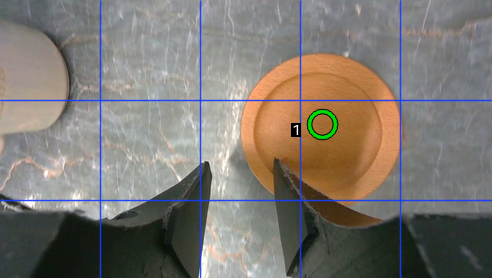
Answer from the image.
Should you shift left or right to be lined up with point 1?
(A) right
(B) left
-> (A) right
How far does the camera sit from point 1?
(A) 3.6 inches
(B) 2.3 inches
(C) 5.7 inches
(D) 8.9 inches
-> (C) 5.7 inches
